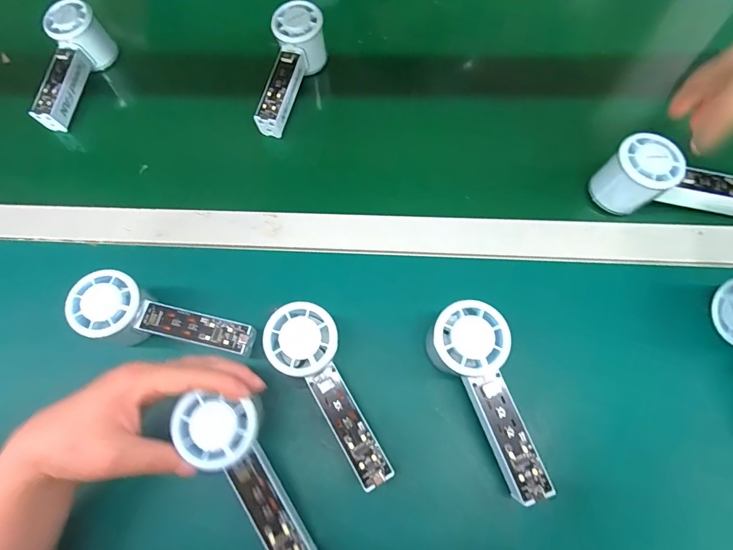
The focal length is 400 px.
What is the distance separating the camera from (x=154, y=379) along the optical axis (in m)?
0.270

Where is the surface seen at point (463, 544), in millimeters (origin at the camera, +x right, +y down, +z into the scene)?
(79, 221, 336)

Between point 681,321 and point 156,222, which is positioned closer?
point 681,321

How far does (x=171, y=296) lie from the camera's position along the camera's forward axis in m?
0.406

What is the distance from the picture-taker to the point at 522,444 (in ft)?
1.016

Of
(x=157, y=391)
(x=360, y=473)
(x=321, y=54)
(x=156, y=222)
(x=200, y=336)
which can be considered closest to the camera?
(x=157, y=391)

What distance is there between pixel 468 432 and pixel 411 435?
50 mm

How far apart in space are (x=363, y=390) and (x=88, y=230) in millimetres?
336

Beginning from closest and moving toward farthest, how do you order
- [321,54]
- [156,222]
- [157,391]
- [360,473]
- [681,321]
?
[157,391] < [360,473] < [681,321] < [156,222] < [321,54]

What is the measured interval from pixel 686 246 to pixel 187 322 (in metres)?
0.465

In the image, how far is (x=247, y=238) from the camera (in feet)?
1.362

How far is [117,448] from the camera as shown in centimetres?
25.9

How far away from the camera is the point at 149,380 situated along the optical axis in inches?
10.59

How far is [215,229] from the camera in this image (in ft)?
1.372

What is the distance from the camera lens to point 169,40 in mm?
899

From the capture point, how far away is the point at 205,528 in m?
0.362

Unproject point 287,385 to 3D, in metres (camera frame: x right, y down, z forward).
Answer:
(-0.072, 0.099, 0.362)

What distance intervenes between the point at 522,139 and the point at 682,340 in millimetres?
326

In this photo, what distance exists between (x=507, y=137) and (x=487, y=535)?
487 mm

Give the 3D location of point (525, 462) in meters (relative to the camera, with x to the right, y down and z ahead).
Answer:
(0.118, 0.139, 0.307)

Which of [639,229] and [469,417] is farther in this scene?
[639,229]

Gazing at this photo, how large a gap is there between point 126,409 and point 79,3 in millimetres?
492
